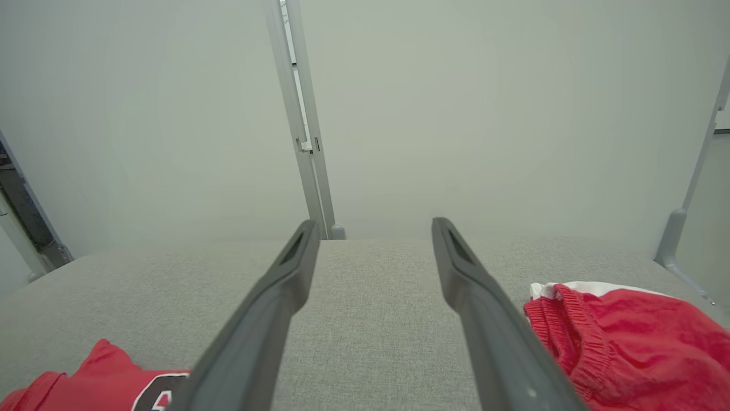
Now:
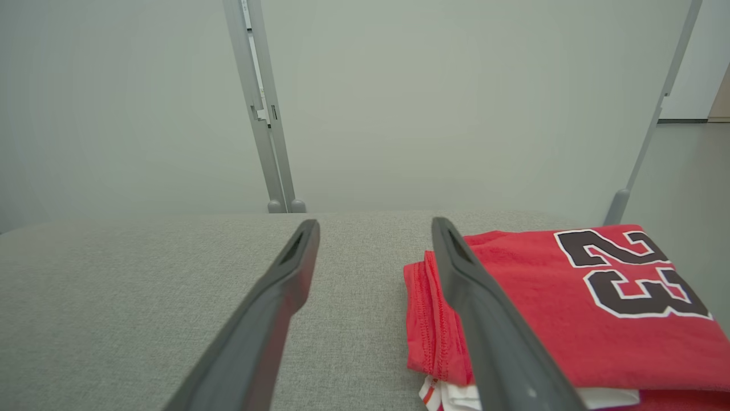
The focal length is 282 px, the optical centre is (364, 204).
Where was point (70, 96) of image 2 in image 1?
[137, 133]
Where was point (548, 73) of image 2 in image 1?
[589, 94]
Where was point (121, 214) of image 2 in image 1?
[176, 238]
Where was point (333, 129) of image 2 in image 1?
[372, 157]
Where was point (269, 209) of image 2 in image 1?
hidden
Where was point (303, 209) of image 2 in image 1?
[343, 234]
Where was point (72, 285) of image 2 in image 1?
[144, 309]
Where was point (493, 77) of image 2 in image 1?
[530, 101]
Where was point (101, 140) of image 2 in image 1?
[162, 172]
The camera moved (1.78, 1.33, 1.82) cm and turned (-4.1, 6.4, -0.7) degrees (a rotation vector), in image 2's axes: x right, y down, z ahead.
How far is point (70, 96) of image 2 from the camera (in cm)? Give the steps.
Match in image 1: (137, 133)
Lens distortion: too large to triangulate
Estimated depth ≈ 70.7 cm
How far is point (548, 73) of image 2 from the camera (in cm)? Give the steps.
Match in image 1: (589, 94)
Lens distortion: small
Corrected for the turn = (589, 94) rotated by (4.1, -6.4, 0.7) degrees = (548, 82)
Parallax in y = 82 − 73 = 9 px, too small to triangulate
Estimated depth ≈ 65.3 cm
